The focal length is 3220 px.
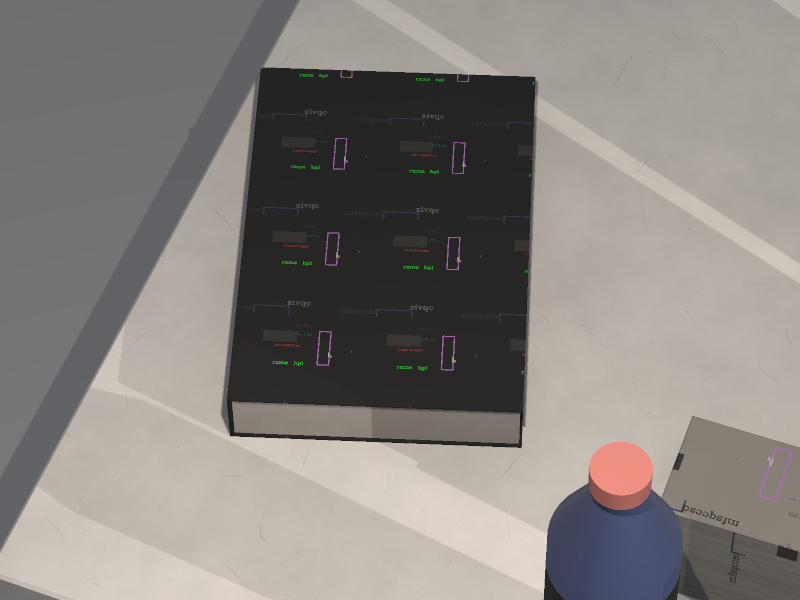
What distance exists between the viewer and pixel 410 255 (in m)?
1.80

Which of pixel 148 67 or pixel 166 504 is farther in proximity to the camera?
pixel 148 67

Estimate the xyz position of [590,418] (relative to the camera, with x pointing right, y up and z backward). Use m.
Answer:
(0.105, -0.065, -1.779)

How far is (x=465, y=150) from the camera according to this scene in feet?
6.05

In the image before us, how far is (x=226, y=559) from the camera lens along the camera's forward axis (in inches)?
68.06

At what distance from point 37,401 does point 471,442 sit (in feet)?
3.30

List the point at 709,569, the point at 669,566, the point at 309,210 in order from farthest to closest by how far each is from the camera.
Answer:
the point at 309,210, the point at 709,569, the point at 669,566

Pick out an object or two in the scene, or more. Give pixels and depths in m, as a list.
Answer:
- bottle (614,534): 1.529 m

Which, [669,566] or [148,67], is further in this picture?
[148,67]

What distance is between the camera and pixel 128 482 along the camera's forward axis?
175.8 centimetres

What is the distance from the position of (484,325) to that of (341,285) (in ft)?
0.28

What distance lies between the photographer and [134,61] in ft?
9.62

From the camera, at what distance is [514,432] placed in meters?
1.76

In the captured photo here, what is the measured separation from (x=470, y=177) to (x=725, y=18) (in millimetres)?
218

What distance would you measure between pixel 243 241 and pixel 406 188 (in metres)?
0.10

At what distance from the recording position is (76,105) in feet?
9.53

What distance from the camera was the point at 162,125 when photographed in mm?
2889

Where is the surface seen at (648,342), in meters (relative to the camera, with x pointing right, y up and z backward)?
(0.140, -0.024, -1.809)
